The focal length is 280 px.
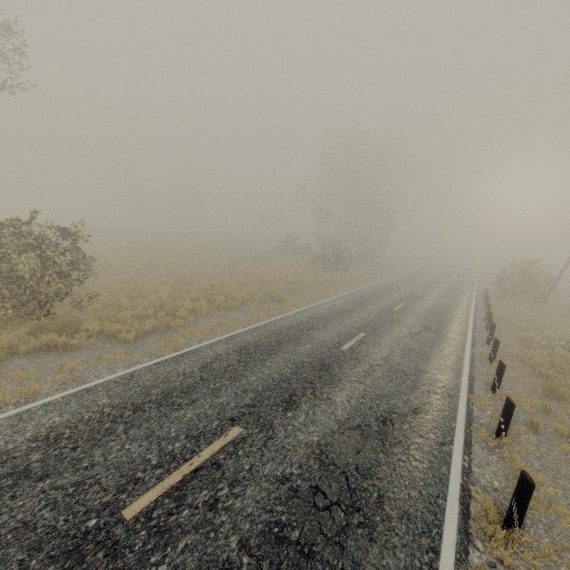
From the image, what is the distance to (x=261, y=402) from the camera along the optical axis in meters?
6.47

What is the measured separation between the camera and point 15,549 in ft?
10.8

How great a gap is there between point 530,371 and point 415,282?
17.0 m

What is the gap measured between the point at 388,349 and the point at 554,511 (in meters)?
5.75

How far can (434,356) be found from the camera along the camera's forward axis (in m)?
10.3

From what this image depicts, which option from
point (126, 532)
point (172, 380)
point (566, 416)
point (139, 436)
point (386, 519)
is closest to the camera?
point (126, 532)

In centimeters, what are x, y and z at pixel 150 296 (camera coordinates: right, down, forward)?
(-647, 54, 1377)

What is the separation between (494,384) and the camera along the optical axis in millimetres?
8586

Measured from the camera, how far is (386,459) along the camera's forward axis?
17.5 feet

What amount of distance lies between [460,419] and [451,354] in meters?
4.49

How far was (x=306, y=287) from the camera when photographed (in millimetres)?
19391

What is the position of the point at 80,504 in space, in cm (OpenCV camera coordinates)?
(-276, 297, 385)

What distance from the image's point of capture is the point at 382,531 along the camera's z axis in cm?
403

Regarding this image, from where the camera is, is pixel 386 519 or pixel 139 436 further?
pixel 139 436

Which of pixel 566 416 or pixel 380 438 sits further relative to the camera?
pixel 566 416

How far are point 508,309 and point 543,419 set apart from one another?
53.2 feet

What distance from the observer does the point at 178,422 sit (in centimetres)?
556

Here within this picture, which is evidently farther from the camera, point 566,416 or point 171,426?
point 566,416

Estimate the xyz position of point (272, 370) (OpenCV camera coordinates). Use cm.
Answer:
(-33, 238, 790)

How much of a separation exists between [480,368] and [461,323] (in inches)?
218

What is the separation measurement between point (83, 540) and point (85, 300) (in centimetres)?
1072

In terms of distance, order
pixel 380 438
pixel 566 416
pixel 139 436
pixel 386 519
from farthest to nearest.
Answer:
pixel 566 416 → pixel 380 438 → pixel 139 436 → pixel 386 519
